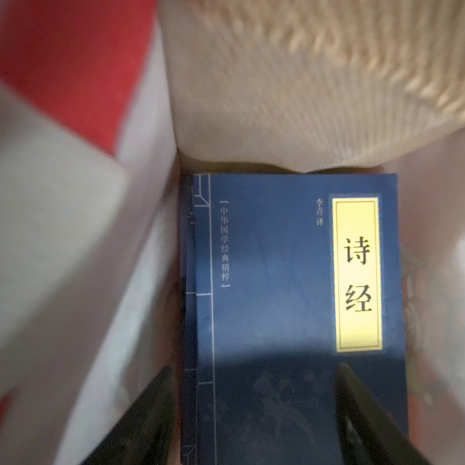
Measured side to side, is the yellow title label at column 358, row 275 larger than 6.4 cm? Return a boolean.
false

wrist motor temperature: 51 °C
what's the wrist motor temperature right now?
the wrist motor is at 51 °c.

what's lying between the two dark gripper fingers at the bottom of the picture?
a book

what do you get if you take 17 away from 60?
43

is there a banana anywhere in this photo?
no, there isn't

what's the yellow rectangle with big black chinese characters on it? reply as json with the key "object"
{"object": "title label"}

